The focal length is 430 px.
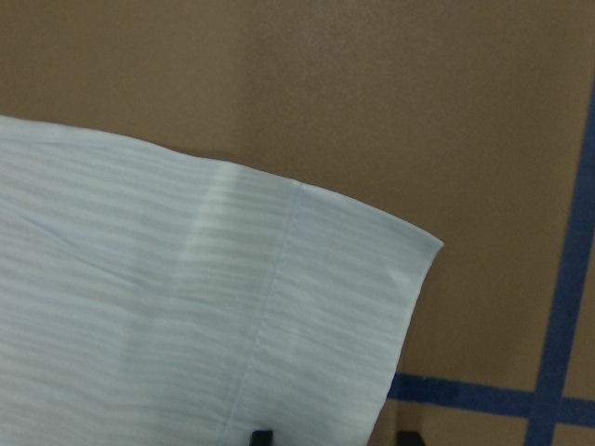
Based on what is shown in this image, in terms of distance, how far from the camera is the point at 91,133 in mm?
148

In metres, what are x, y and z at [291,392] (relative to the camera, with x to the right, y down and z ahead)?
(-0.003, 0.060, 0.150)

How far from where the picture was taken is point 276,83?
148 millimetres

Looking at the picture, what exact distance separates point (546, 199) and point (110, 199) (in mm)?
152

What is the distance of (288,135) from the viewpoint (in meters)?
0.149

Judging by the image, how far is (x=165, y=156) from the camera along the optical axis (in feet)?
0.488

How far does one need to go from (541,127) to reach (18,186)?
18.3 cm

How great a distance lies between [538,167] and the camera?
14.9 centimetres

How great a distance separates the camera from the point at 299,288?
0.151 metres

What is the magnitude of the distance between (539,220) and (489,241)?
19 millimetres

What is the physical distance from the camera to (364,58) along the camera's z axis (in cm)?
14.8

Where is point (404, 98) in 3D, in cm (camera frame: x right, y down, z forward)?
(3.7, -4.3, 14.8)

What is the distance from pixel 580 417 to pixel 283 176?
0.137 metres

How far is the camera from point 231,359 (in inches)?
5.96

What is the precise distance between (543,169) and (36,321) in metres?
0.185

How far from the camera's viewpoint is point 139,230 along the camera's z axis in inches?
5.90

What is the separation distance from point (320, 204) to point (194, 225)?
44mm

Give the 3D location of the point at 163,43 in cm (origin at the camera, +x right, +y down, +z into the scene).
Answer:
(-4.6, -6.1, 14.7)
